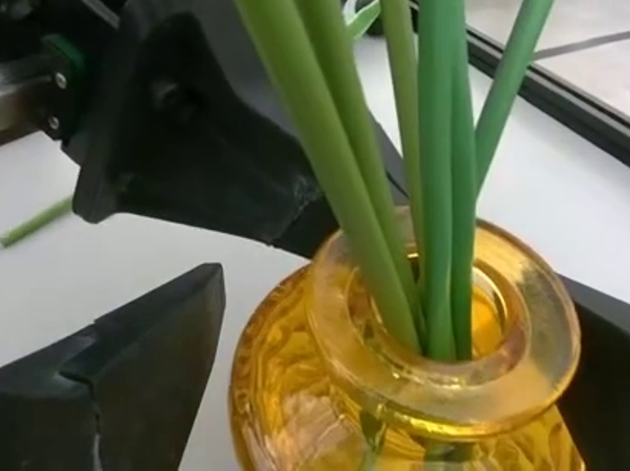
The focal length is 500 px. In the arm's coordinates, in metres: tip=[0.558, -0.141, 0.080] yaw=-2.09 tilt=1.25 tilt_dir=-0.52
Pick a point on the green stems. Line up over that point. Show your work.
Green stems: at (429, 149)
Where the gripper would land: (365, 449)
Error right in the image: about 0.004 m
Error up in the image: about -0.014 m, ignoring height (the point only appears above the landing spot because of the viewpoint)
Image right, in the arm's axes = (cos(yaw), sin(yaw)) = (cos(-2.09), sin(-2.09)) = (-0.496, -0.868)
Image up, in the arm's axes = (-sin(yaw), cos(yaw)) = (0.868, -0.496)
Move = error right * image right + error up * image up = 0.004 * (-0.496, -0.868) + (-0.014) * (0.868, -0.496) = (-0.014, 0.003) m
Target = tip + move = (0.558, -0.141) + (-0.014, 0.003) = (0.544, -0.138) m
Distance to move = sqrt((-0.014)^2 + 0.003^2) = 0.014 m
Already lined up (within 0.02 m)? 0.014 < 0.02, so yes
